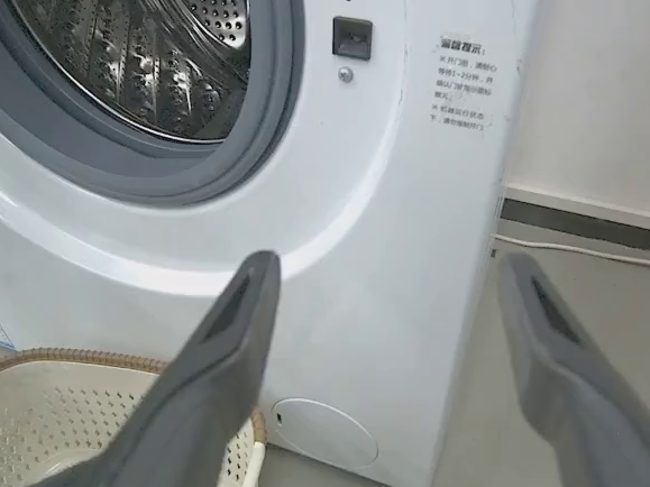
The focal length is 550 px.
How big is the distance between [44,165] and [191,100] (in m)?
0.143

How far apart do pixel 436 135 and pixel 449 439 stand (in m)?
0.456

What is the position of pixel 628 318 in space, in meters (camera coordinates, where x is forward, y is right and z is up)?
(0.791, 0.459, -0.111)

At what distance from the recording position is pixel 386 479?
0.569 meters

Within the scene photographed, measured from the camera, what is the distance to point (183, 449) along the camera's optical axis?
0.252 ft

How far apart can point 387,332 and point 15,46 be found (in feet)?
1.392

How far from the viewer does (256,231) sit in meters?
0.452

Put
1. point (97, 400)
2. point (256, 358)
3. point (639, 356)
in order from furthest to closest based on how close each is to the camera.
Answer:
point (639, 356), point (97, 400), point (256, 358)

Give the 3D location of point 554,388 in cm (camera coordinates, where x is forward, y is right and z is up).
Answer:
(9.0, 3.9, -2.5)

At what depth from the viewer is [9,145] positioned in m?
0.524

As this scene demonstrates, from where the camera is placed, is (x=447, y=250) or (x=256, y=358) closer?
(x=256, y=358)

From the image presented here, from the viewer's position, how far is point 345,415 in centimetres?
52.3

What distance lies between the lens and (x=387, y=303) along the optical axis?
413 millimetres

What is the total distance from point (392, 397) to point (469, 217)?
20.6cm

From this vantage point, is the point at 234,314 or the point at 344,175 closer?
the point at 234,314

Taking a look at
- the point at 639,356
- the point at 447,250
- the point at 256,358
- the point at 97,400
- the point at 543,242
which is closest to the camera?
the point at 256,358

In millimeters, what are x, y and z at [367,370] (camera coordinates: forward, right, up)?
(471, 38, -109)

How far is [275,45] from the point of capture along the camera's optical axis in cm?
35.6

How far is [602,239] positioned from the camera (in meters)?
0.894

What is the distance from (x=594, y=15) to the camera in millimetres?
727

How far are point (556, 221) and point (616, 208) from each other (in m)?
0.098

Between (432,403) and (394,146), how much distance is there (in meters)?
0.238

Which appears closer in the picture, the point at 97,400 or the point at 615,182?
the point at 97,400
